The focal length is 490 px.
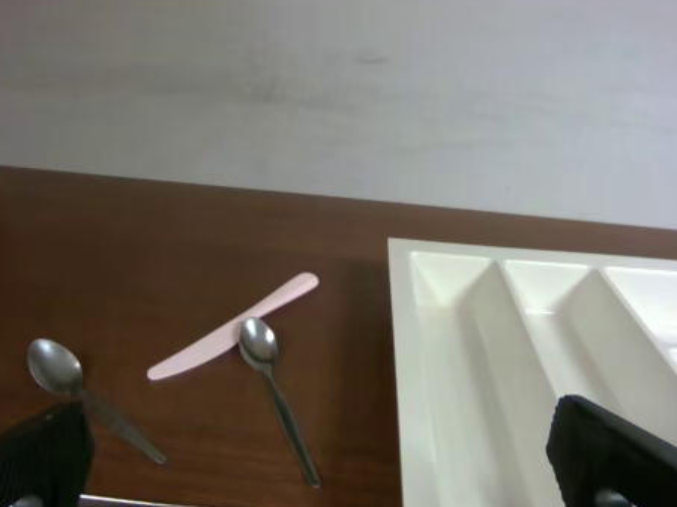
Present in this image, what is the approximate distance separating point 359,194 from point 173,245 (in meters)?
0.243

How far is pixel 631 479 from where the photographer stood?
2.89 inches

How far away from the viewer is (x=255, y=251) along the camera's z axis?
19.50 inches

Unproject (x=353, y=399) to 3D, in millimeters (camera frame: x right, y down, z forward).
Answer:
(10, 99, 329)

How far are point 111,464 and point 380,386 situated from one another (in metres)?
0.175

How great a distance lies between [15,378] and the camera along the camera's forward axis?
12.79 inches

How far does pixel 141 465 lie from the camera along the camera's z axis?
0.898 feet

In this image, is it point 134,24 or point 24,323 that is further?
point 134,24

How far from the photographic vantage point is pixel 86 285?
425mm

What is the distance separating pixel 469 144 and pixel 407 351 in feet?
1.160

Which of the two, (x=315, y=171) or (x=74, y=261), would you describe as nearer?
(x=74, y=261)

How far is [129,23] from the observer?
558 millimetres

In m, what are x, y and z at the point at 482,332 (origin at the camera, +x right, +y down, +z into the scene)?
(0.117, 0.064, 0.398)

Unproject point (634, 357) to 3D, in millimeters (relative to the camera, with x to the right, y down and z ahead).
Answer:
(203, 72, 338)

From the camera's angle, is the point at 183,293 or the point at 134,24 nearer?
the point at 183,293

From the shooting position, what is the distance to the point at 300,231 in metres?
0.538

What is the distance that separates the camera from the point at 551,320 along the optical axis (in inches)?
16.68

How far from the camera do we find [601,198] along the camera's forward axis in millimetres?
591

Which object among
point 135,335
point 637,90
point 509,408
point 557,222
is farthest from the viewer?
point 557,222

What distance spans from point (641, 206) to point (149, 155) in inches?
24.24

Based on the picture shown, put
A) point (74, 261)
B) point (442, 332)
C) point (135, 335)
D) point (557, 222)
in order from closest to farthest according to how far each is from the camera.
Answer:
point (135, 335)
point (442, 332)
point (74, 261)
point (557, 222)

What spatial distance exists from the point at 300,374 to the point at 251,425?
0.182ft

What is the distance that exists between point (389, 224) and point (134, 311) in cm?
29.4
